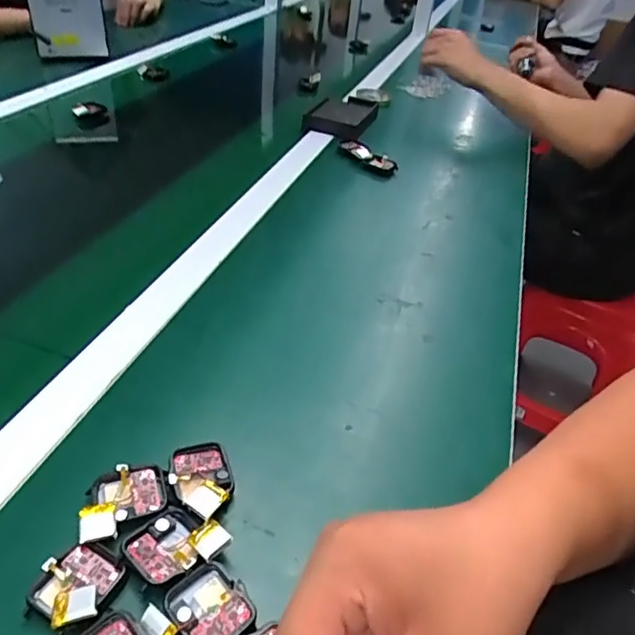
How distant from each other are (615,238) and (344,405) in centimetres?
79.0

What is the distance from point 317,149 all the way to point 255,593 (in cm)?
69.7

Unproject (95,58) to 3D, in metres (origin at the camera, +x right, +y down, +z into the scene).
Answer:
(-0.437, -0.510, 1.084)

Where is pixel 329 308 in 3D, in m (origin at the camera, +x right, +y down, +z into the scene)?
(0.011, -0.009, 0.526)

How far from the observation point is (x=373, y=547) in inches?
8.62

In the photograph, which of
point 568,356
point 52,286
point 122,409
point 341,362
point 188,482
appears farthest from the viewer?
point 568,356

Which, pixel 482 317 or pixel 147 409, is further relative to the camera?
pixel 482 317

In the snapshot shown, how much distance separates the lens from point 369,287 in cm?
56.0

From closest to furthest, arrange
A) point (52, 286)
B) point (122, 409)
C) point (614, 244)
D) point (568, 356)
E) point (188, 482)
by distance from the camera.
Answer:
point (188, 482), point (122, 409), point (614, 244), point (52, 286), point (568, 356)

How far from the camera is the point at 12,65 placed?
1089 mm

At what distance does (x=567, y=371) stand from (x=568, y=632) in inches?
55.39

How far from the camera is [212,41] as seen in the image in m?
1.272

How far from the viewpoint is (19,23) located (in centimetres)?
103.0

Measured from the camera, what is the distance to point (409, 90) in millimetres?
1158

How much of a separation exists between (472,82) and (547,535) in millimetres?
928

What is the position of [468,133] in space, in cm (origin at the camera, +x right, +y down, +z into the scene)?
(26.8, -32.6, 98.0)

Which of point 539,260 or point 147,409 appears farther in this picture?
point 539,260

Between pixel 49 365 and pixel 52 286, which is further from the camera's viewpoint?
pixel 52 286

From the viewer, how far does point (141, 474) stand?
1.144 ft

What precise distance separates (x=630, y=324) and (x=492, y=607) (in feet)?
3.593

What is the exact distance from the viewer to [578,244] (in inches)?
40.29

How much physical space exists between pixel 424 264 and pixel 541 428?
0.825 meters

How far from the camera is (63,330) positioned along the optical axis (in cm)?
119.3
